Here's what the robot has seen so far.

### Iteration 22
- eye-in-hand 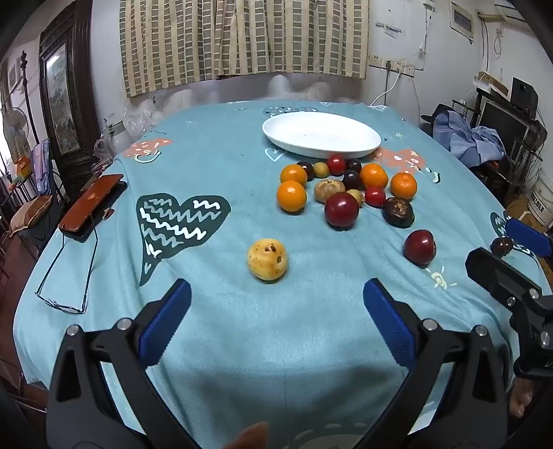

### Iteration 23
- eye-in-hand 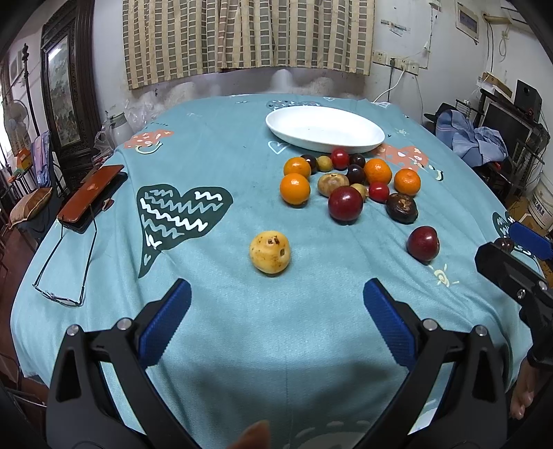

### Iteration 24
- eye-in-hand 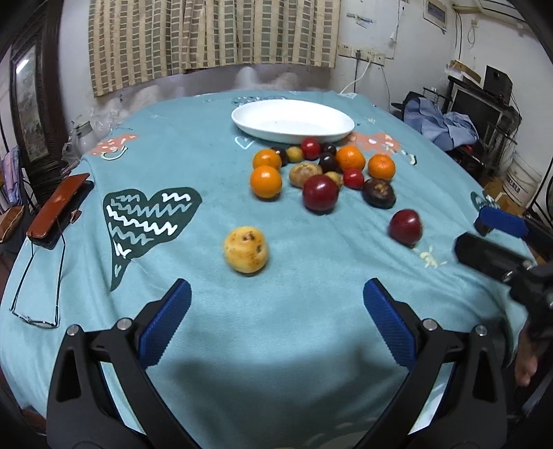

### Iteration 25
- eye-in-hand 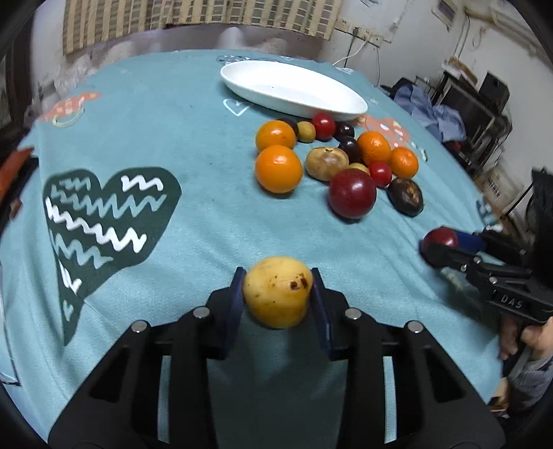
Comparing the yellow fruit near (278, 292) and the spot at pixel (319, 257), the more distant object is the spot at pixel (319, 257).
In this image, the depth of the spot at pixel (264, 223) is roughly 15 centimeters.
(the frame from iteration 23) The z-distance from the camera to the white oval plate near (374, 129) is 42 centimeters.
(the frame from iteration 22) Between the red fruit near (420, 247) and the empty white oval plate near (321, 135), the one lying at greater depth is the empty white oval plate.
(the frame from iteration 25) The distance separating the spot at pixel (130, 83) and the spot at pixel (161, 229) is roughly 37 centimeters.
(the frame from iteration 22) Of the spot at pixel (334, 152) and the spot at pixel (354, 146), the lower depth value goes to the spot at pixel (334, 152).
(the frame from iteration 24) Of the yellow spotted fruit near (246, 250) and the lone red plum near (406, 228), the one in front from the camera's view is the yellow spotted fruit.
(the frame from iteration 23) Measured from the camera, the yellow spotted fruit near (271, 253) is 18 centimeters away.
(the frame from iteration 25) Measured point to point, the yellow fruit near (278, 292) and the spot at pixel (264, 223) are 7 centimeters apart.
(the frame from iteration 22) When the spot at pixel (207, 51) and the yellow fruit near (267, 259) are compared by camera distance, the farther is the spot at pixel (207, 51).
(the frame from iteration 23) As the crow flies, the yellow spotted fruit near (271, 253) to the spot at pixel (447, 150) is 60 centimeters.
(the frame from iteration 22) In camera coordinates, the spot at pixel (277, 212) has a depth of 27 centimeters.
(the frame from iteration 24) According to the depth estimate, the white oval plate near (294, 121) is 45 centimeters from the camera.
